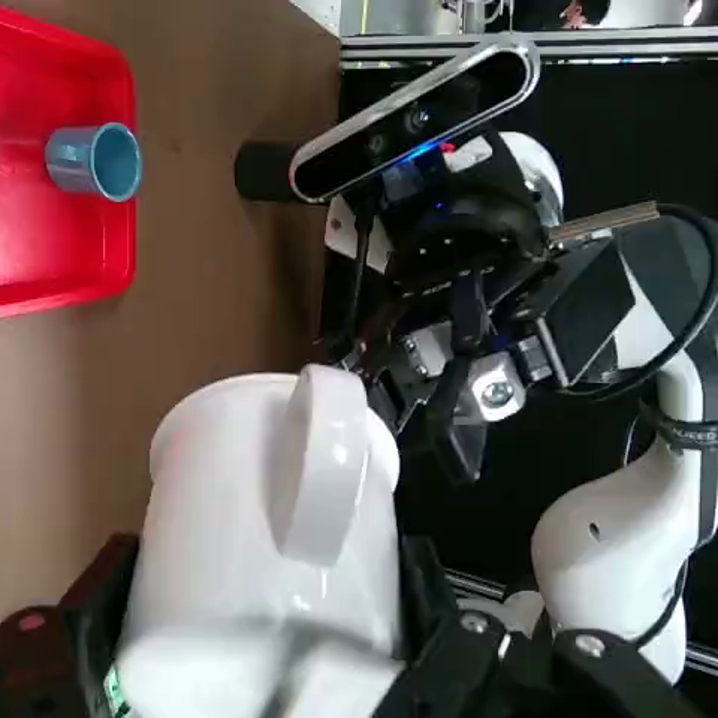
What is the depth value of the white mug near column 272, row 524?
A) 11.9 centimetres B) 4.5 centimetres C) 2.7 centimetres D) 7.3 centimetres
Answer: A)
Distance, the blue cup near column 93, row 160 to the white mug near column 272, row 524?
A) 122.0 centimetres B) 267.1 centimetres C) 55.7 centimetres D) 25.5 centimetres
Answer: C)
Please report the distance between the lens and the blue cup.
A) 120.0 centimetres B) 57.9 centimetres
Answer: B)
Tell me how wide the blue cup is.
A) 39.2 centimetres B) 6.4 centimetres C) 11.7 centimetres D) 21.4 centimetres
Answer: B)
